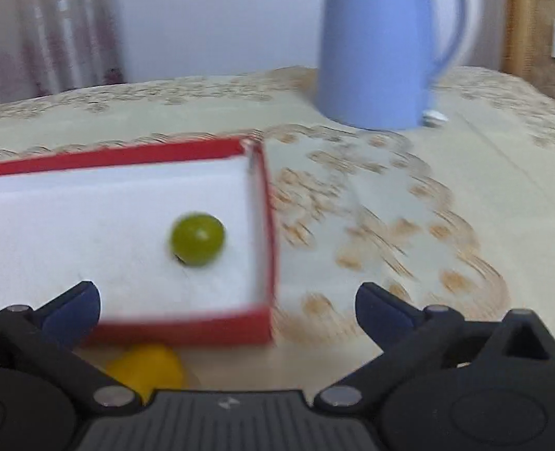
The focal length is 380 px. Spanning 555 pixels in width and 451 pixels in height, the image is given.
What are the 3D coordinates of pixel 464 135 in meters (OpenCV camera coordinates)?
(0.229, -0.102, 0.423)

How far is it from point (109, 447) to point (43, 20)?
1341mm

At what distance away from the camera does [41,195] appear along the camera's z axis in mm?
320

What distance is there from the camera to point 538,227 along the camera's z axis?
28.5 centimetres

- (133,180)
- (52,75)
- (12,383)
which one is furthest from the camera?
(52,75)

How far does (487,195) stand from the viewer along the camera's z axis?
0.323m

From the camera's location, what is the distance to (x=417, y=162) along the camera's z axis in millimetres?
372

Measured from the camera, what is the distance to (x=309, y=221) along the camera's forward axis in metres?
0.298

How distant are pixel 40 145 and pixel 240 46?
872mm

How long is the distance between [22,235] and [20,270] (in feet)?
0.147

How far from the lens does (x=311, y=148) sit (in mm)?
395

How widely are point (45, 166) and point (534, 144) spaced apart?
566mm

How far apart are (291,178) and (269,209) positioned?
100 mm

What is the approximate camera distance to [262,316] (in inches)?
7.33

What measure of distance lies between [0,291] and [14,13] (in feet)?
3.468

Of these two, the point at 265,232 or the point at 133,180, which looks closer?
the point at 265,232

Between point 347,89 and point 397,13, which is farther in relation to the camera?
point 347,89

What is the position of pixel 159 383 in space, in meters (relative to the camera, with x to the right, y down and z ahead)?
(-0.052, 0.074, 0.163)

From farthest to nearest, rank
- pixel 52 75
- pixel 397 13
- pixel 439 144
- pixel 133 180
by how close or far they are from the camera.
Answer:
pixel 52 75 > pixel 439 144 > pixel 397 13 > pixel 133 180

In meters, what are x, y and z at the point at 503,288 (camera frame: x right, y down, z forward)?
(0.159, 0.046, 0.235)

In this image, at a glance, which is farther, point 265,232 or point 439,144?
point 439,144

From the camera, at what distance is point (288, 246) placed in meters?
0.277

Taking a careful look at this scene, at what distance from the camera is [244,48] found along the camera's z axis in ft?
3.715
